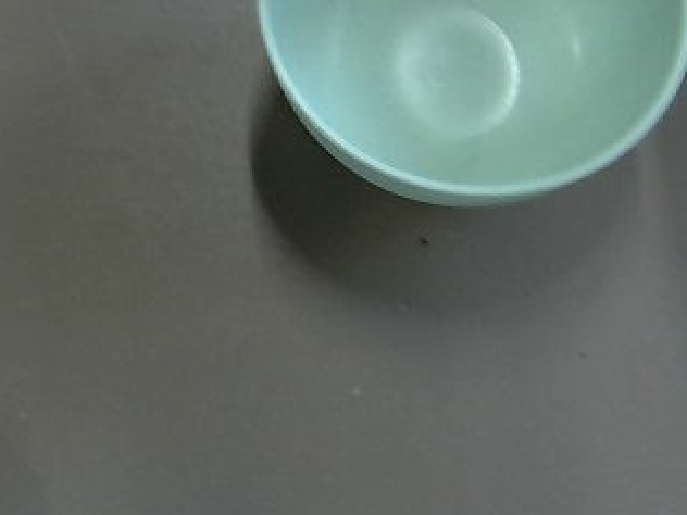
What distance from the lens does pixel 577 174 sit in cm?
30.7

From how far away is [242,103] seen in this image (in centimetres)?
36.7

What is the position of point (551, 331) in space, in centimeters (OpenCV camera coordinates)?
(7.0, 2.5, 35.3)

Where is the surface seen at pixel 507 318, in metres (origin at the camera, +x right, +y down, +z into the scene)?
(0.056, 0.021, 0.353)

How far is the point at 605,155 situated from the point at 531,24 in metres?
0.080

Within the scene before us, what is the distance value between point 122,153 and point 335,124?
7.9 centimetres

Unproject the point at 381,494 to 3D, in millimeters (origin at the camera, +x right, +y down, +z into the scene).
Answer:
(12, 78, 333)

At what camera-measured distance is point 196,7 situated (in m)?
0.377

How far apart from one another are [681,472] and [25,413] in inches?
8.63

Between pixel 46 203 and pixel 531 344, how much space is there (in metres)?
0.177

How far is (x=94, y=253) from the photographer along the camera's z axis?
348 millimetres

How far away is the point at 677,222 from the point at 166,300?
180 mm

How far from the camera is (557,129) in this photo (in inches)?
13.78

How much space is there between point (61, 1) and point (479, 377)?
0.678 feet

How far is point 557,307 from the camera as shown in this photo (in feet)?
1.166

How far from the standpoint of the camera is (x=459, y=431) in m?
0.341

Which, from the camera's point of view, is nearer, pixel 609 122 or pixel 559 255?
pixel 609 122

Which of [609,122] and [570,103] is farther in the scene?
[570,103]

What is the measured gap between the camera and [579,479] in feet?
1.115

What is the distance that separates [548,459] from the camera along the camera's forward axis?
0.341 metres
